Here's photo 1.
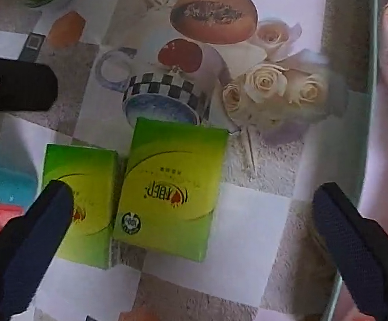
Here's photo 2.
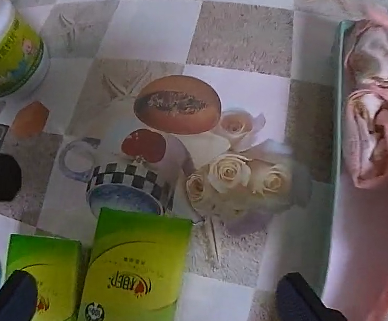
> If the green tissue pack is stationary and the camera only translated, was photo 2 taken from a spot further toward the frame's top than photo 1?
yes
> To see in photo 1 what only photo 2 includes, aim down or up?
up
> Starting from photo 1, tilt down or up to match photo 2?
up
